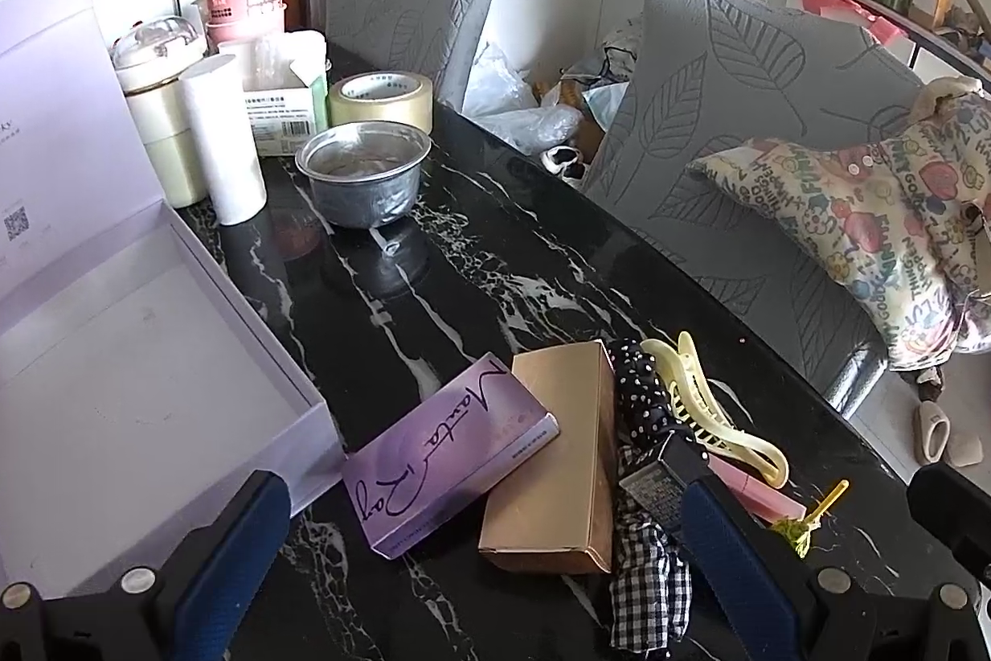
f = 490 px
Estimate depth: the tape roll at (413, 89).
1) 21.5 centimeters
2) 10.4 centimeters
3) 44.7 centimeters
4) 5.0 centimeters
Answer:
3)
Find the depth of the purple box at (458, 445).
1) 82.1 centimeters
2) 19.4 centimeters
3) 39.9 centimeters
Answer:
2)
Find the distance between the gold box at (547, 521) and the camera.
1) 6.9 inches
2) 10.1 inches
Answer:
1)
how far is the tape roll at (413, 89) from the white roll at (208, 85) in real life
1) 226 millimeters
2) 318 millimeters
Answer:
1)
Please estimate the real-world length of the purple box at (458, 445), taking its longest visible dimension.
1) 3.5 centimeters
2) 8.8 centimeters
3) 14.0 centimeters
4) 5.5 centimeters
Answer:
2)
